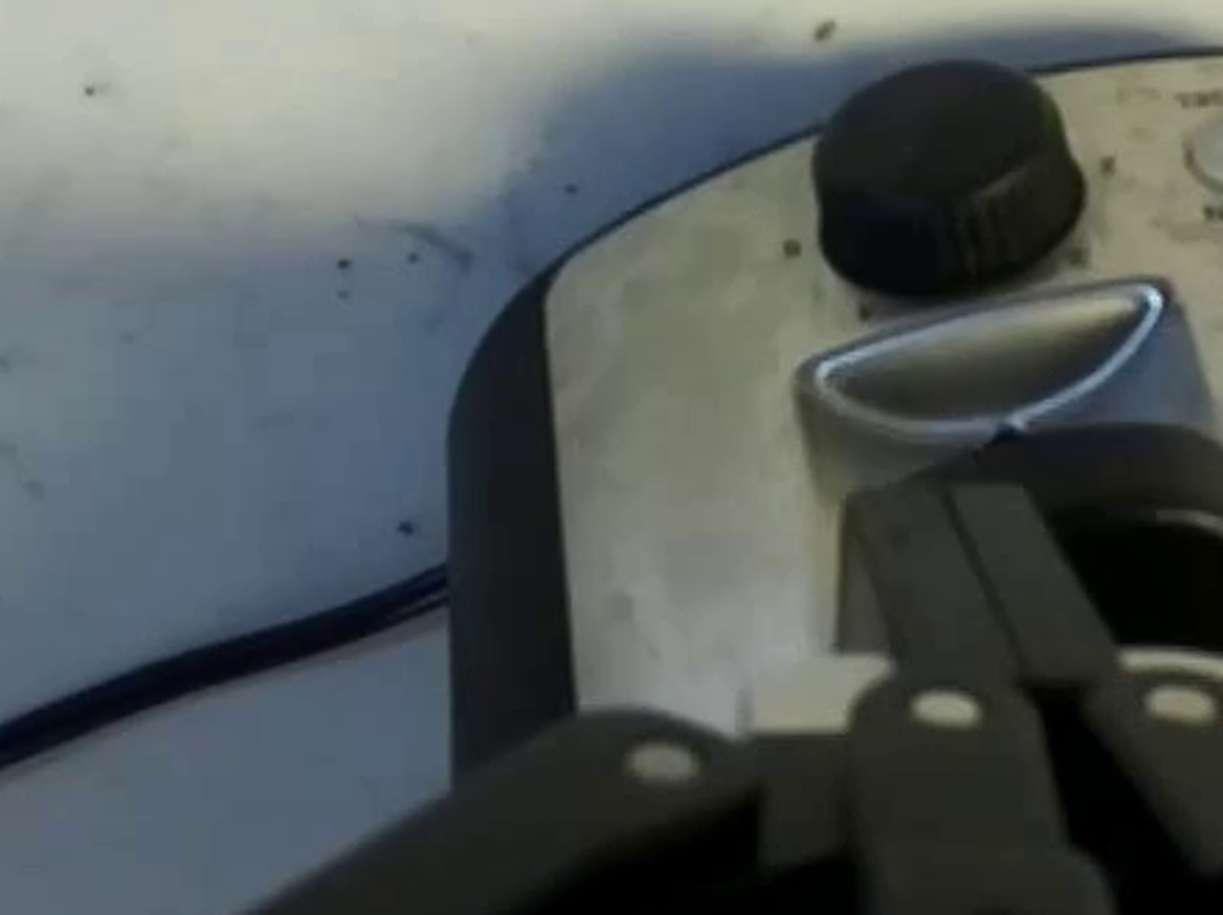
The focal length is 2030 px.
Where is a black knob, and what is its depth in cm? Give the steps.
Location: (952, 178)
Endpoints: (820, 221), (1070, 138)
Size in pixels = sqrt((1070 - 820)^2 + (221 - 138)^2) = 263 px
True size: about 2.7 cm
Distance from the camera = focal length * true size / size in pixels = 2030 * 2.7 / 263 = 20.8 cm
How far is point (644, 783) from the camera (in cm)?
11.7
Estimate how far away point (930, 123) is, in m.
0.218
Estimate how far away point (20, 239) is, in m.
0.268
